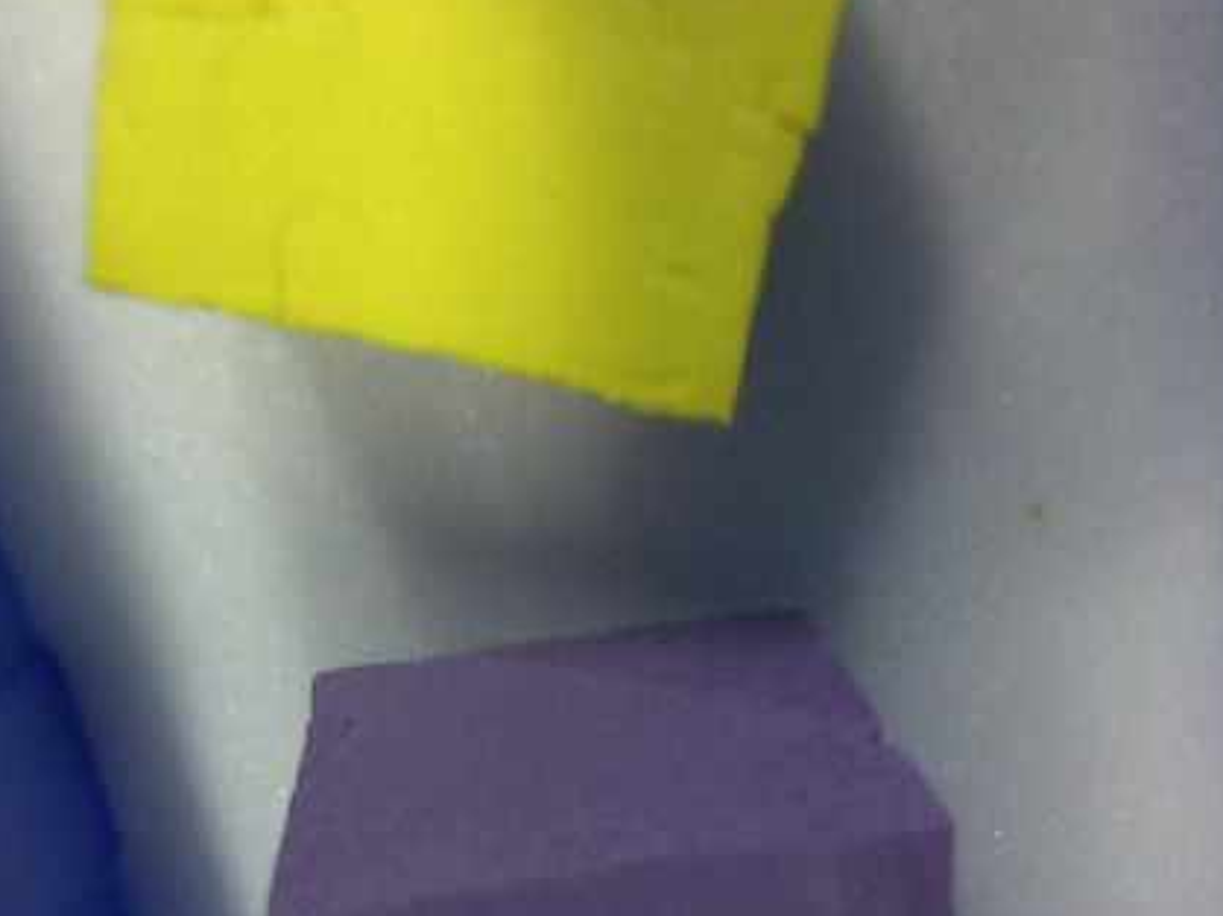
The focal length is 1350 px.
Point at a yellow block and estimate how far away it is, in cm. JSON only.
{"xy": [487, 118], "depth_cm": 11.2}
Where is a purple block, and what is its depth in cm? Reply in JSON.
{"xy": [610, 911], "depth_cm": 11.3}
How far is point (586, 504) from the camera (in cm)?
18.2
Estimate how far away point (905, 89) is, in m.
0.166
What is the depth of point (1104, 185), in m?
0.168
